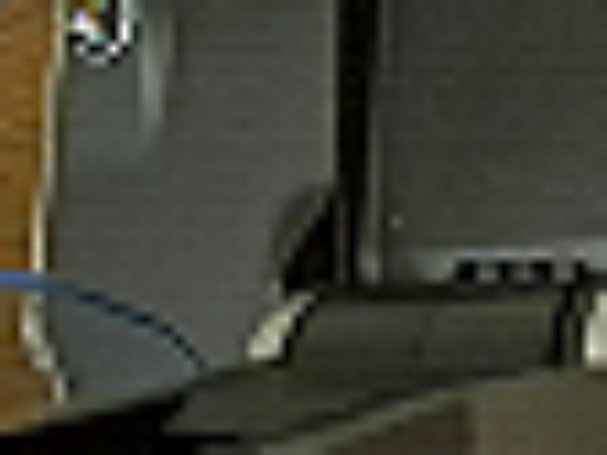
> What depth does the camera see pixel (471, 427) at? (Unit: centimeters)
I'd estimate 28.1 cm.
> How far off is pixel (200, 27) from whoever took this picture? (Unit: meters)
It's 0.597 m away.
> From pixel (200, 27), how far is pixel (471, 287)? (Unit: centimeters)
It's about 28.1 cm.
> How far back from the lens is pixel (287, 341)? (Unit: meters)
I'd estimate 0.423 m.
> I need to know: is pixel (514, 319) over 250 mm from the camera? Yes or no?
yes
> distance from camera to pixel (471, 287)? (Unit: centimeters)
Estimated at 39.6 cm.
